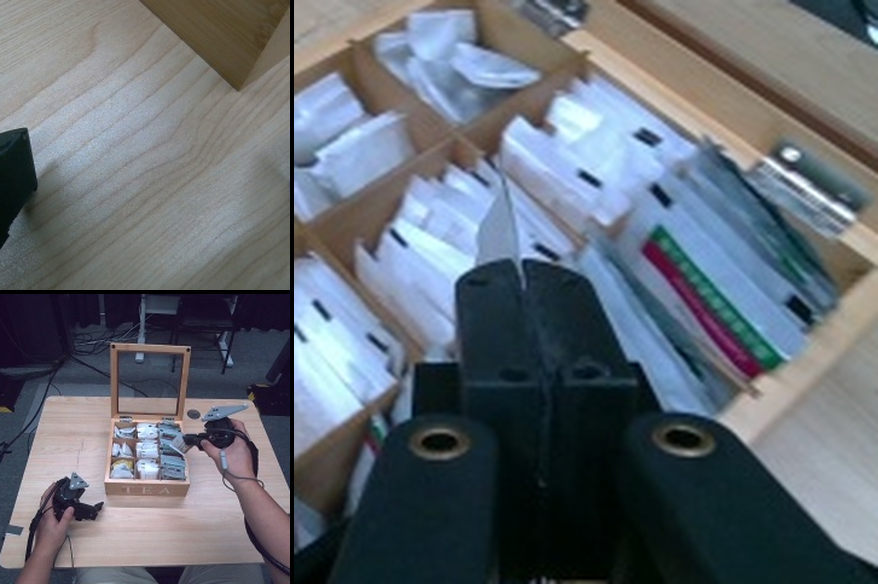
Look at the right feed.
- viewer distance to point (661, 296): 254 mm
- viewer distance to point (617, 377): 84 mm
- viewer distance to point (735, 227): 245 mm
